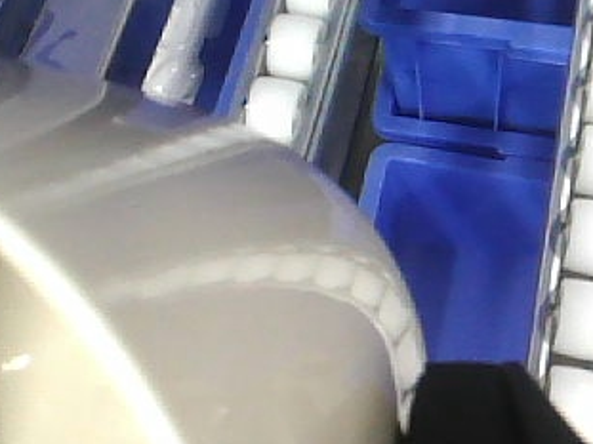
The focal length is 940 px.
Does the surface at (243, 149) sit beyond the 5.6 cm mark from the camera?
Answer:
yes
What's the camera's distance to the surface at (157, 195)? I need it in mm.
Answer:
The depth is 88 mm.
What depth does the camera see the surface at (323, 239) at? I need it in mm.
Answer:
Around 107 mm.
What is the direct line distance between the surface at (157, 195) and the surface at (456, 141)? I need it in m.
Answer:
That's roughly 0.734 m.
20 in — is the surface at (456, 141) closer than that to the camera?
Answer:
no
